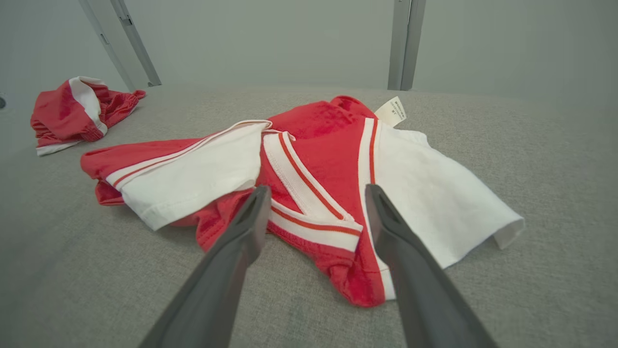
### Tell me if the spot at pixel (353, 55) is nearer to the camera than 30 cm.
No

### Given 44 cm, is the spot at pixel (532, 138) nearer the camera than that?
Yes

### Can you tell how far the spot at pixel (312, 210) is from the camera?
16.6 cm

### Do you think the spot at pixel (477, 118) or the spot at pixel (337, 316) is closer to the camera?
The spot at pixel (337, 316)

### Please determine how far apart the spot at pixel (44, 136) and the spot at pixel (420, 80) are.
76.5 cm

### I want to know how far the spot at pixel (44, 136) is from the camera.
34.0 cm

